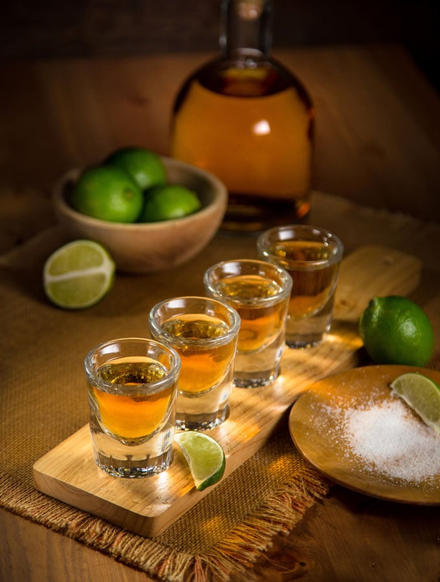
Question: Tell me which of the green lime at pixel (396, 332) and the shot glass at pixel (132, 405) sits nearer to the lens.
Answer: It looks like the shot glass is nearer.

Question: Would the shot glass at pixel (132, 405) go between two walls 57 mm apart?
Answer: yes

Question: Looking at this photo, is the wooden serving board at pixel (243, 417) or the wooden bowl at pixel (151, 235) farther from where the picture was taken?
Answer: The wooden bowl, it's more distant.

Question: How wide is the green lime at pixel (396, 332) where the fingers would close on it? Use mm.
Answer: My estimate is 48 mm.

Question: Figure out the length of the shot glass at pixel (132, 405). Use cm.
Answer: around 7.0 cm

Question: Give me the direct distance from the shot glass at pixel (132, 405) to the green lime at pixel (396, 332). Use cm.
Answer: 19.1 cm or so.

